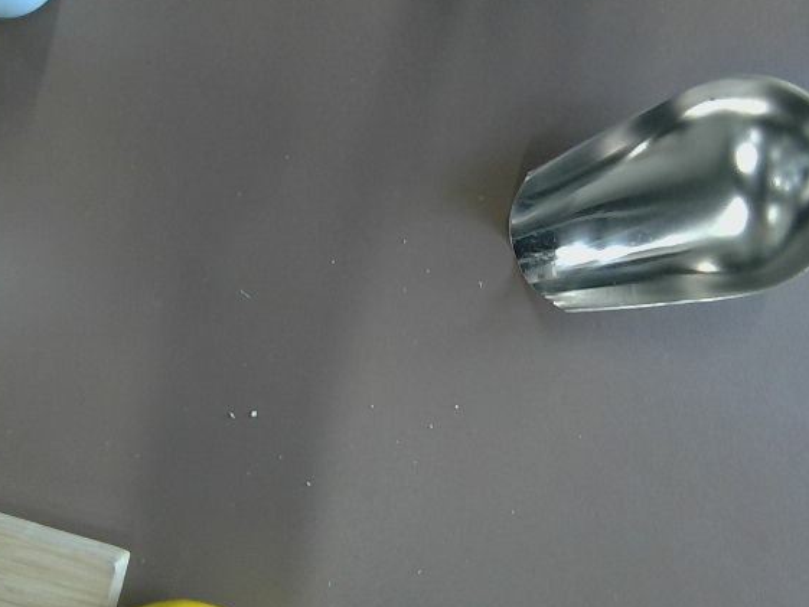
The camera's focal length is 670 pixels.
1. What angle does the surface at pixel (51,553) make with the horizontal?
5°
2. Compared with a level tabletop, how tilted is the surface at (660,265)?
10°
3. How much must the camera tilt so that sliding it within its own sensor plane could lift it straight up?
87°
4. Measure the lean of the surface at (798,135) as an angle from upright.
51°
